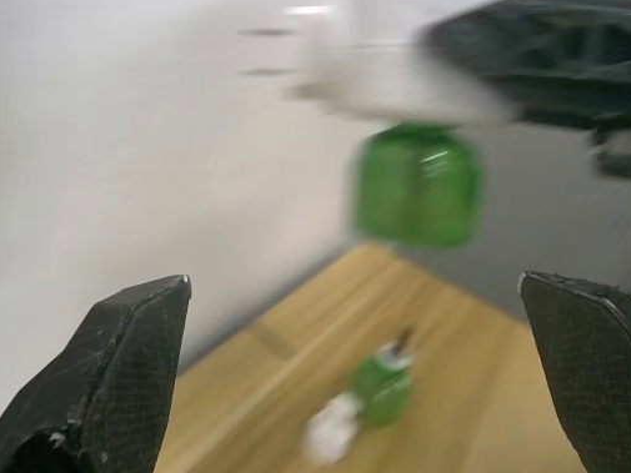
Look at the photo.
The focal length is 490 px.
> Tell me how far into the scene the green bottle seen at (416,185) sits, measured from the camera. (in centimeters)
14.5 cm
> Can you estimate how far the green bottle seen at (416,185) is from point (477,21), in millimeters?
47 mm
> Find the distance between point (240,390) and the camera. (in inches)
13.5 in
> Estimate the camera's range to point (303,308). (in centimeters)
43.9 cm
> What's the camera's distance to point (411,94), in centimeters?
12.8 cm
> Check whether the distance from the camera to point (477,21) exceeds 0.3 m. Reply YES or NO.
NO
